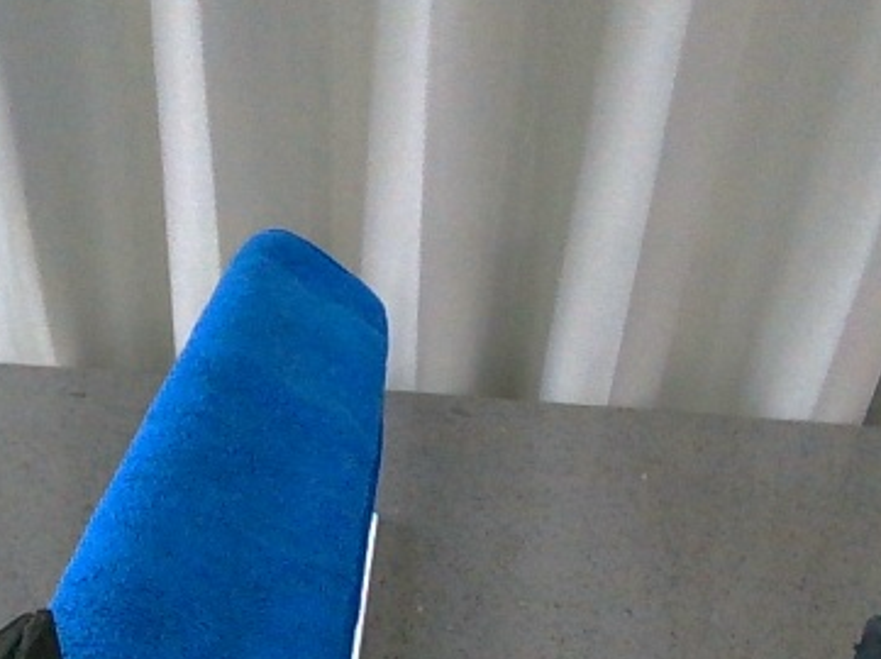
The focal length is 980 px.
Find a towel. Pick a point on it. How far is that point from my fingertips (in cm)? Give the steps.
Where the fingertips would meet: pixel (443, 654), depth ~ 10.2 cm
Towel: pixel (225, 545), depth ~ 33.0 cm
Ahead = object depth - fingertip depth = 33.0 - 10.2 = 22.8 cm
Right of the fingertips ~ -5.4 cm
Down from the fingertips ~ 1.1 cm
Straight-line distance = sqrt(ahead**2 + right**2 + down**2) = sqrt(22.8**2 + (-5.4)**2 + 1.1**2) = 23.5 cm
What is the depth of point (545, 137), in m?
0.648
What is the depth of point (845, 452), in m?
0.687
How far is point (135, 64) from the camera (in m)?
0.637
